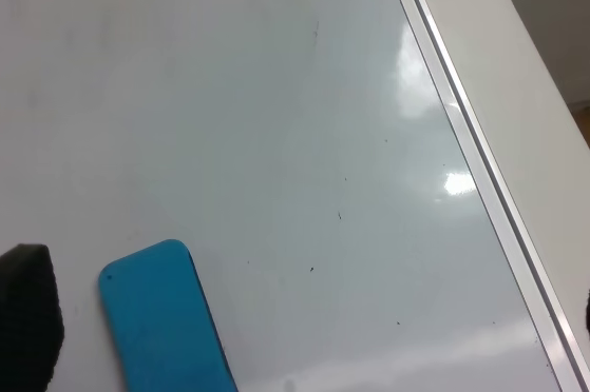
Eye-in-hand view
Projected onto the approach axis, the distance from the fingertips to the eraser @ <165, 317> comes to 182mm.
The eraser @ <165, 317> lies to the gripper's left.
